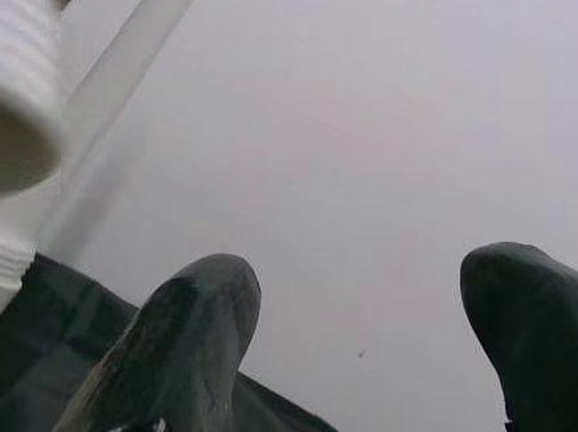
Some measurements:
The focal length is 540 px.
1. ok so the spot at pixel (479, 332) and the spot at pixel (109, 186), which one is further away from the camera in this shot
the spot at pixel (109, 186)
2. What distance separates the spot at pixel (568, 361) from the camera?
0.066 m
3. whats closer to the camera the spot at pixel (327, 422) or the spot at pixel (229, 375)
the spot at pixel (229, 375)
4. Next: the spot at pixel (275, 394) or the spot at pixel (181, 353), which is closer to the camera?
the spot at pixel (181, 353)
5. Find the distance between the spot at pixel (109, 186) and the spot at pixel (568, 361).
0.574 m
